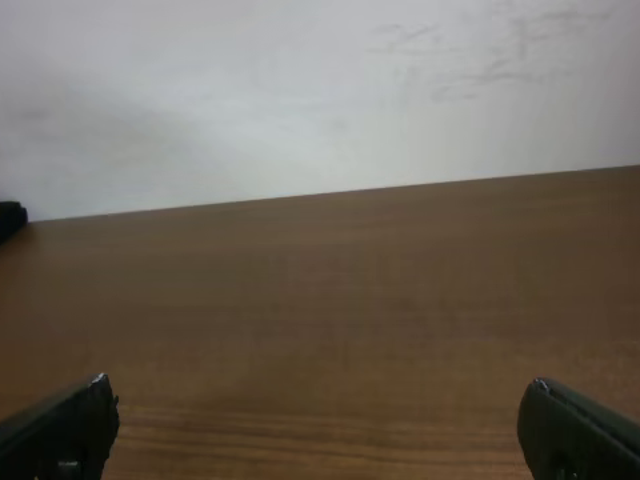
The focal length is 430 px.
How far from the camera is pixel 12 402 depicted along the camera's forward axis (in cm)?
36.2

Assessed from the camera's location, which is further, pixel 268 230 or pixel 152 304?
pixel 268 230

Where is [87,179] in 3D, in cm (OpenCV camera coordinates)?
(-37.3, -9.7, 68.8)

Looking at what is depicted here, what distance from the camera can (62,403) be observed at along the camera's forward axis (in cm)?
7.5

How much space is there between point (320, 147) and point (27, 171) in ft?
1.595

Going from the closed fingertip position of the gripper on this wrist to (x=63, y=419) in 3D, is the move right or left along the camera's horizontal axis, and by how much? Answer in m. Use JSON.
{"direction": "left", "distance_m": 0.044}

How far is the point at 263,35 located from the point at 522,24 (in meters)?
0.310

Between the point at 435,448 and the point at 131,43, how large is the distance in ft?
1.941

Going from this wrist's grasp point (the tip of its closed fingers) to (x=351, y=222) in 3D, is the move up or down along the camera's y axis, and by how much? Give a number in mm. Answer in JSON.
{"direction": "up", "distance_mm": 57}

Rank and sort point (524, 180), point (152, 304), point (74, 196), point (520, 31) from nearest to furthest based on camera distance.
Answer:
point (152, 304) < point (520, 31) < point (524, 180) < point (74, 196)

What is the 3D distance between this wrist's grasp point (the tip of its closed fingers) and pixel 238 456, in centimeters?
22.3

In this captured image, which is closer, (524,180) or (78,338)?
(78,338)

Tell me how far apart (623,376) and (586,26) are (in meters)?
0.406

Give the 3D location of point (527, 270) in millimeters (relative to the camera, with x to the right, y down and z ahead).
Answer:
(194, 28, 405)

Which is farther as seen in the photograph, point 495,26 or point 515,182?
point 515,182

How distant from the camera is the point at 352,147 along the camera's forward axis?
60.3 centimetres

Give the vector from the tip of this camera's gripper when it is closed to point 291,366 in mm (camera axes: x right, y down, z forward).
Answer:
(-22, 66, 251)

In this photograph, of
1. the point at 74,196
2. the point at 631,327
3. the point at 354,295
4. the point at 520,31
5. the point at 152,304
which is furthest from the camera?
the point at 74,196

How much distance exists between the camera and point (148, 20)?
1.818ft

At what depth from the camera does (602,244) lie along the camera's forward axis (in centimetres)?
41.9

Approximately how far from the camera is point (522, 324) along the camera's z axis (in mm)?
346

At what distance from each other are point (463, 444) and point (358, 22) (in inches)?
18.47

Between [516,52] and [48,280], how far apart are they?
643mm

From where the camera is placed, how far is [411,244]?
47.6cm

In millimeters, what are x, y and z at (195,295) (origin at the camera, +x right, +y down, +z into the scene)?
(-132, 59, 460)

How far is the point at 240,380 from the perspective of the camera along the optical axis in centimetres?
34.1

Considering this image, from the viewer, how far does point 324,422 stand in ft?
0.971
